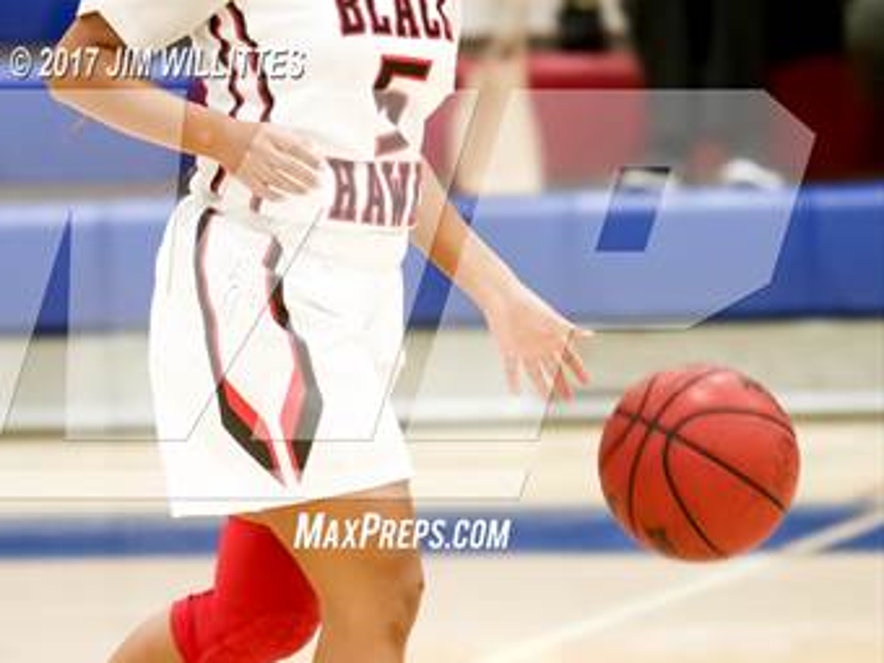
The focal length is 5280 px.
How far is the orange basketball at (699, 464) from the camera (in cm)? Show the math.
Edge pixels: (597, 464), (800, 464)
Physical size ≈ 25.6 cm
Size in pixels = 800 − 597 = 203 px
Distance from the camera = focal length × physical size / size in pixels = 5280 × 25.6 / 203 = 665.9 cm
